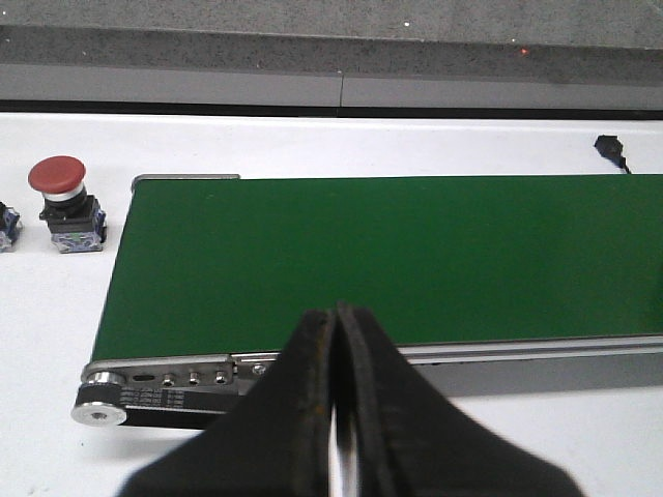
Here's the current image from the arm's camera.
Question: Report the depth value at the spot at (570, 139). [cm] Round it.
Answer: 57 centimeters

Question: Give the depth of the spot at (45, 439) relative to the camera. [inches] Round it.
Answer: 12 inches

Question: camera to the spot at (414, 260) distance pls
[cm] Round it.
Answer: 35 centimeters

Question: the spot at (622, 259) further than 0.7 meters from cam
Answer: No

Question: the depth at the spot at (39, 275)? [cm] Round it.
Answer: 40 centimeters

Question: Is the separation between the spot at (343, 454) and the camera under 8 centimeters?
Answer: No

